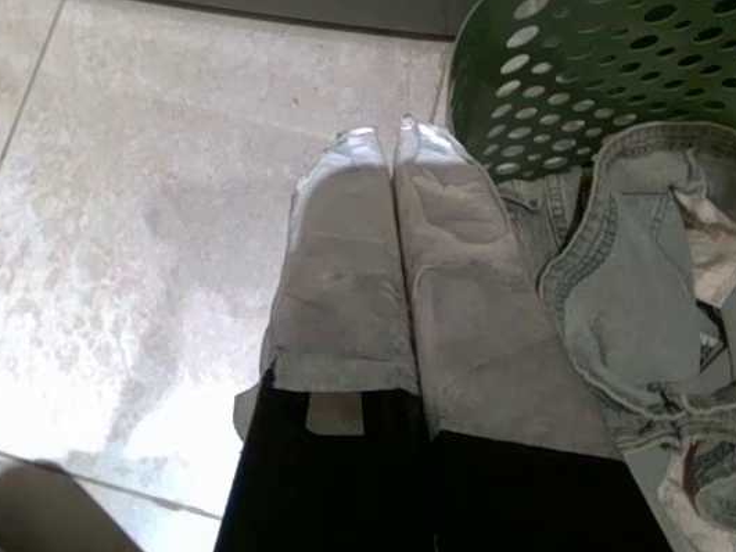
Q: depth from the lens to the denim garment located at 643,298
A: It's 617 millimetres away.
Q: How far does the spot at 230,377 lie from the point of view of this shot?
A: Estimated at 689 millimetres.
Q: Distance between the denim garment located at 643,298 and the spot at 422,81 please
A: Approximately 259 millimetres.
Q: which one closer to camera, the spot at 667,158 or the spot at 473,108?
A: The spot at 473,108 is nearer.
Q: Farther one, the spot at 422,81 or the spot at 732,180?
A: Farther: the spot at 422,81
